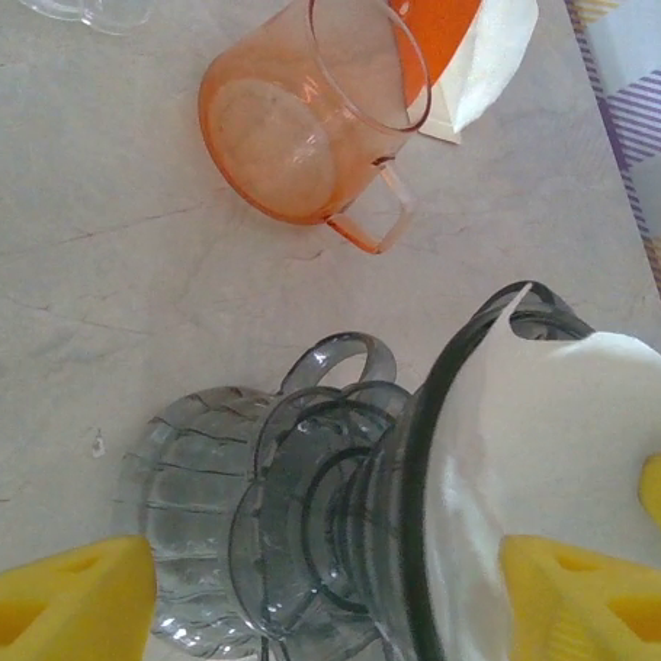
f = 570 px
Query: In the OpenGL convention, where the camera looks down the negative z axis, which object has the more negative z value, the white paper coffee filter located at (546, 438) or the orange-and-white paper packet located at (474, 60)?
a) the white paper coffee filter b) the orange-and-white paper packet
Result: b
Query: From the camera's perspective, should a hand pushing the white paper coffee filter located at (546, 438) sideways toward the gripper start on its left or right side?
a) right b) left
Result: a
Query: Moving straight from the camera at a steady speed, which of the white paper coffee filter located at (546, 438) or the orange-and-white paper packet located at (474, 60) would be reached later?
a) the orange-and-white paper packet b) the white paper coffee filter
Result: a
